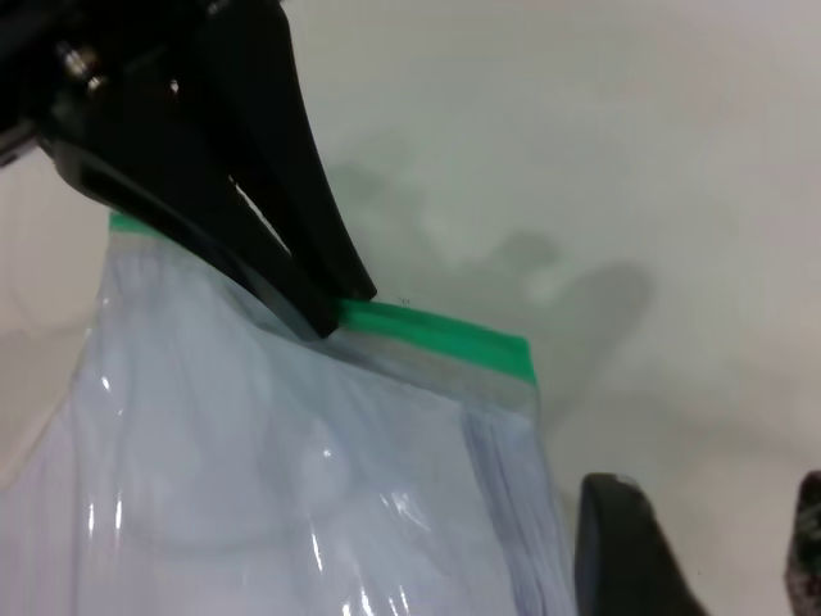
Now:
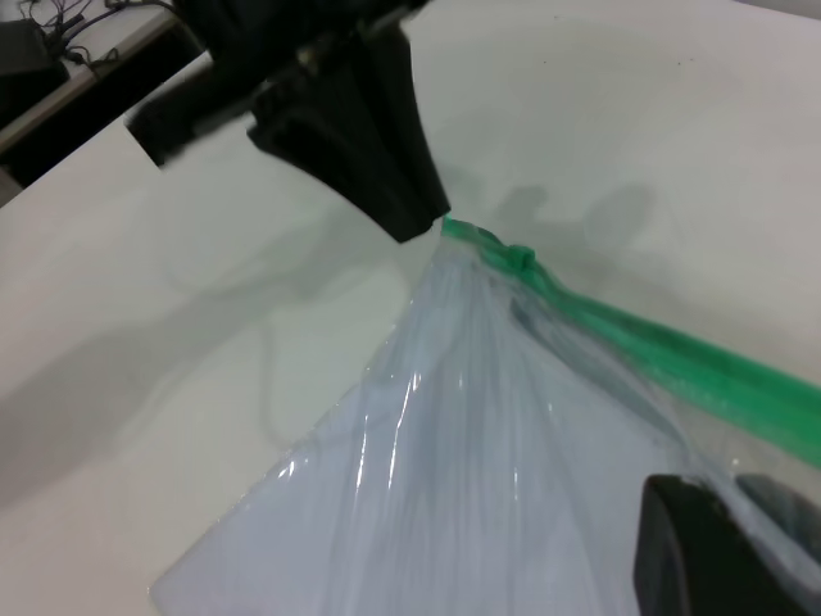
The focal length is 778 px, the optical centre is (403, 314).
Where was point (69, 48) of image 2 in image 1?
out of view
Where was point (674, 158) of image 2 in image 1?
[598, 64]
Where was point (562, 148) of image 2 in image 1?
[482, 58]
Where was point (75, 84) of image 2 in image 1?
out of view
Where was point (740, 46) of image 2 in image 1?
out of view
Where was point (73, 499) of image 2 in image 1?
out of view
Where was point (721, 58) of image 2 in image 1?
out of view
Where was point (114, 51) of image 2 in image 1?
out of view
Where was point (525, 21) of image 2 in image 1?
out of view
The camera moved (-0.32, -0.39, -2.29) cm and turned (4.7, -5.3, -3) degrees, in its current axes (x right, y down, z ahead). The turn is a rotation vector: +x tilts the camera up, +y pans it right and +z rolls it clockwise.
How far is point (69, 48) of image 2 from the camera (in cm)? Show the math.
In image 1: out of view, so can't triangulate
Depth by eye ≈ 76.9 cm
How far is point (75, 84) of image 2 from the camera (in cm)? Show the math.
In image 1: out of view, so can't triangulate
Depth by eye ≈ 74.5 cm
